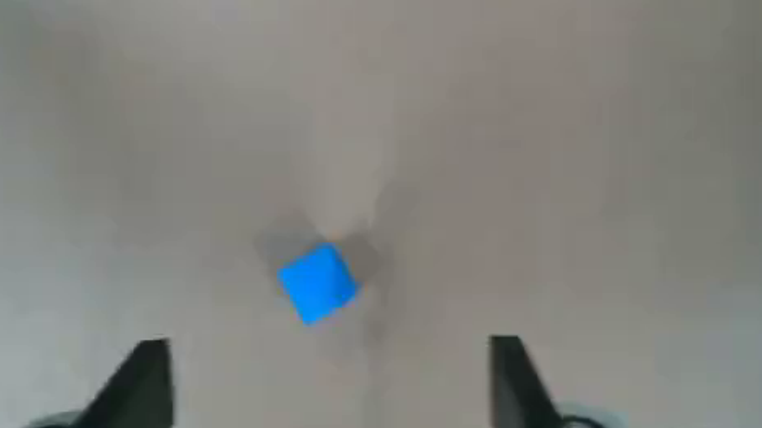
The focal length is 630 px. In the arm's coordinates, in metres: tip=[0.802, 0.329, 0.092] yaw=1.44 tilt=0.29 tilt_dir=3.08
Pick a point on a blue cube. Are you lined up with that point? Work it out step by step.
Blue cube: at (318, 280)
Spot straight below the gripper: (352, 313)
Gap right in the image ≈ -0.012 m
Gap up in the image ≈ 0.013 m
Image right, in the arm's axes = (cos(yaw), sin(yaw)) = (cos(1.44), sin(1.44)) = (0.130, 0.991)
Image up, in the arm's axes = (-sin(yaw), cos(yaw)) = (-0.991, 0.130)
Move = gap right · image right + gap up · image up = -0.012 · (0.130, 0.991) + 0.013 · (-0.991, 0.130) = (-0.014, -0.010) m
Goal = tip + move = (0.802, 0.329) + (-0.014, -0.010) = (0.788, 0.319) m
Distance to move = √((-0.014)² + (-0.010)²) = 0.017 m
Lined up (within 0.02 m)? 0.017 < 0.02, so yes
